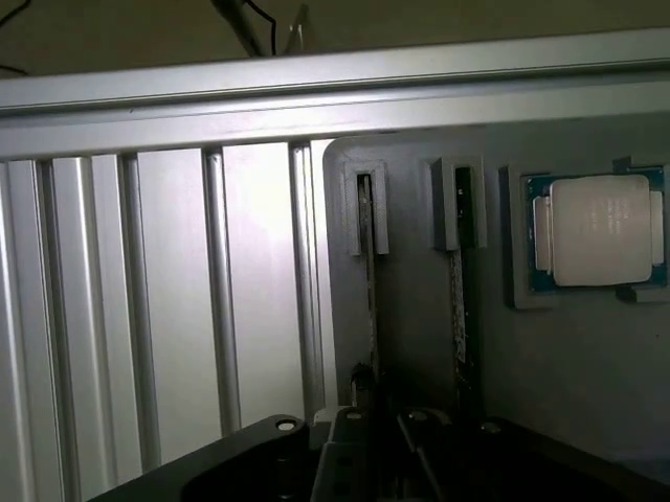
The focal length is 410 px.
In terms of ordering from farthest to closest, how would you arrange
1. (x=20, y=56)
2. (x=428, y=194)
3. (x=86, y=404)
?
(x=20, y=56) → (x=86, y=404) → (x=428, y=194)

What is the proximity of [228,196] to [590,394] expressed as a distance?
178 mm

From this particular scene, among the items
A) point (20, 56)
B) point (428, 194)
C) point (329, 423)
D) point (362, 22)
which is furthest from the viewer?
point (20, 56)

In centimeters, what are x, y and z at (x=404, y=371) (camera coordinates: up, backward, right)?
(-4.9, -17.5, 3.0)

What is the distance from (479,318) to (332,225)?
0.073m

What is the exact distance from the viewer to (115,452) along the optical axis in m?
0.191

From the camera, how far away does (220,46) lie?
41.51 inches

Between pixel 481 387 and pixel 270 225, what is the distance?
11.3 cm

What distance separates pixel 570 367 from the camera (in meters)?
0.172

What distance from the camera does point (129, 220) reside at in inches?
7.45

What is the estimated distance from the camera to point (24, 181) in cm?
18.8

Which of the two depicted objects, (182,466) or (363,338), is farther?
(363,338)

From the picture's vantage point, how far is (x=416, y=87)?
7.09 inches

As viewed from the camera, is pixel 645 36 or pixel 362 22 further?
pixel 362 22

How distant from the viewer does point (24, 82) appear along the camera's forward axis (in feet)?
0.606

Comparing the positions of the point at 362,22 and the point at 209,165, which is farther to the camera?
the point at 362,22

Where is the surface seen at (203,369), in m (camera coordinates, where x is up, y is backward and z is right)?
(-0.052, -0.188, -0.060)

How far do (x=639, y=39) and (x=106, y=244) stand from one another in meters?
0.249

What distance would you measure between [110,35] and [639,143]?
4.155 ft

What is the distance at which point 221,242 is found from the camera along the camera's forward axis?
18.7 centimetres

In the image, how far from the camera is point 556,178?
6.29 inches

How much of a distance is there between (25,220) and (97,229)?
0.035 meters

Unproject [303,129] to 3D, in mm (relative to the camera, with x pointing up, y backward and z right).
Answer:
(56, -181, -14)
